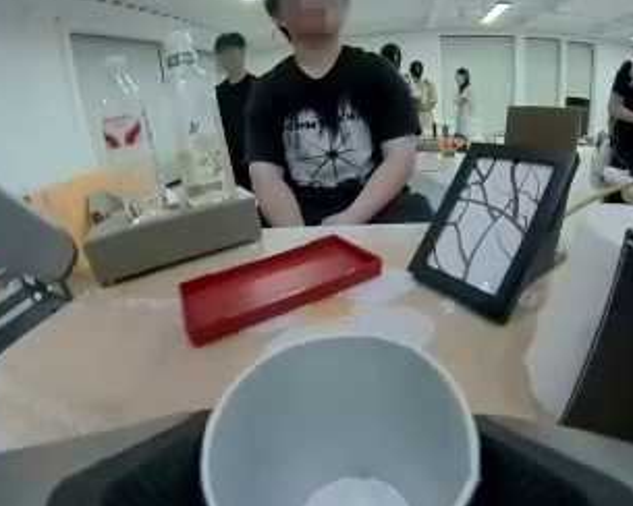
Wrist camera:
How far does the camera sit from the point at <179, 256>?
41.0 centimetres
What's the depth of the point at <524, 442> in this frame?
6.7 centimetres
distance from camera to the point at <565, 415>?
11.6 centimetres
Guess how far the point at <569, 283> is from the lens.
13.0 centimetres
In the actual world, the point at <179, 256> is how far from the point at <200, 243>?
3.3 centimetres
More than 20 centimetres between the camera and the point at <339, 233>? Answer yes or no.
Yes
